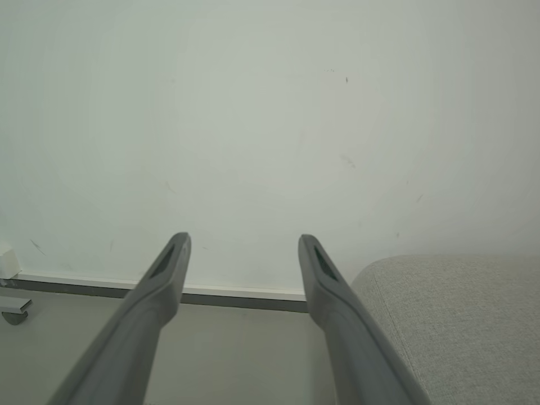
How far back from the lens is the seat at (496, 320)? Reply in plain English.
29.0cm or so.
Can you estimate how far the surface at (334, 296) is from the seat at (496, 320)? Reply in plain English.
32.0cm
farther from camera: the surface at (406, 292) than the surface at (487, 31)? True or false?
false
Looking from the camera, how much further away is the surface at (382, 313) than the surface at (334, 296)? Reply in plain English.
by 27.6cm
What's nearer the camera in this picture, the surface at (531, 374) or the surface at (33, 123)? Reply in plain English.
The surface at (531, 374) is closest.
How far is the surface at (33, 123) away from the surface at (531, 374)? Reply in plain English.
97.9cm or so.
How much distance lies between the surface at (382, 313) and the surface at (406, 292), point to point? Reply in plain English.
I get 4.3cm.
